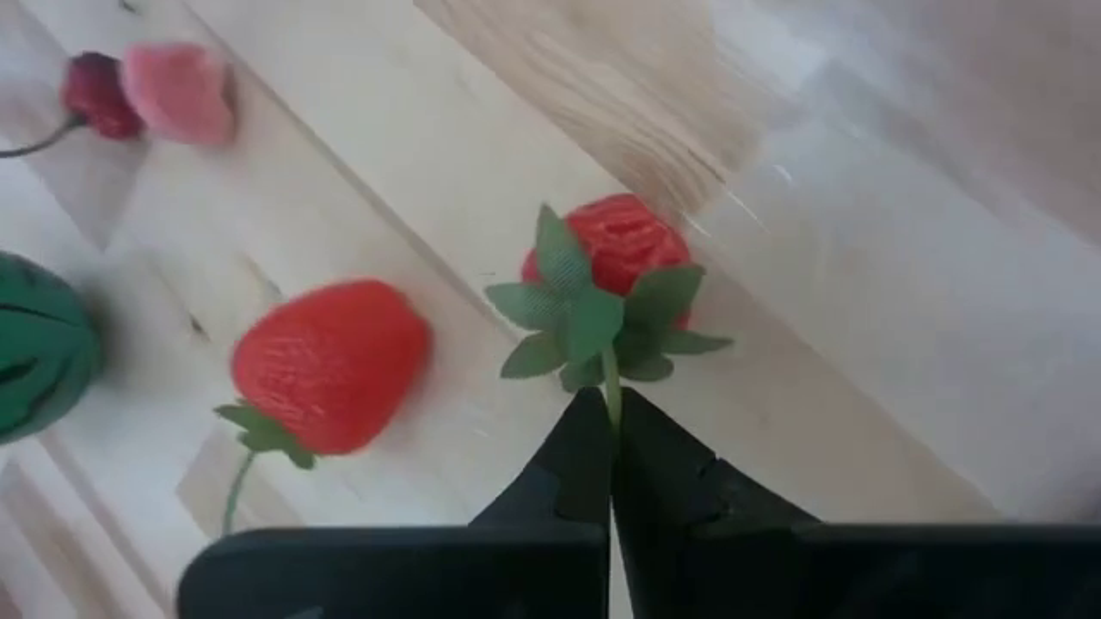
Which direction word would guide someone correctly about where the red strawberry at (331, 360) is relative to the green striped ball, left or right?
Right
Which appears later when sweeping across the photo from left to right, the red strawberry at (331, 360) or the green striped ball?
The red strawberry
